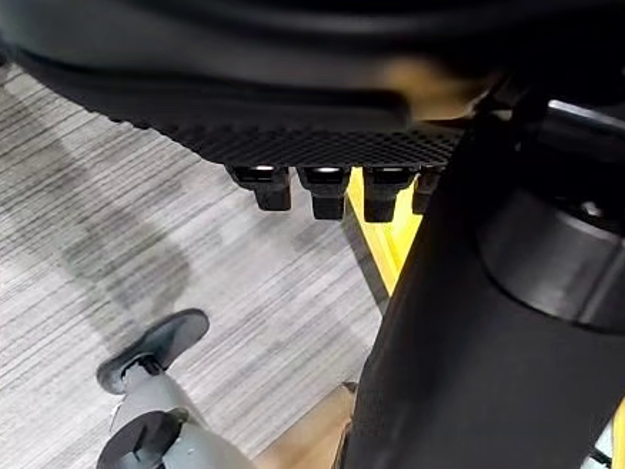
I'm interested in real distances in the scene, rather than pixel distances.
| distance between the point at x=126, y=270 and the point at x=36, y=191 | 15 centimeters |
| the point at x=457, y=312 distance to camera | 6 centimeters |
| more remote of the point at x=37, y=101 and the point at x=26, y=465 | the point at x=26, y=465 |
